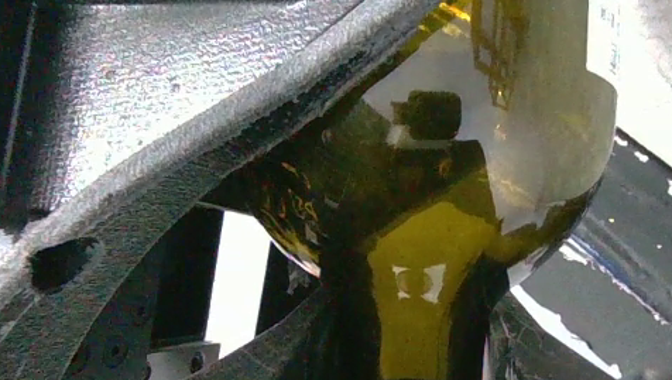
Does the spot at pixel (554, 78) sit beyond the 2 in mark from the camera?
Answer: Yes.
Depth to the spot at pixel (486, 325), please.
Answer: I'd estimate 0.108 m.
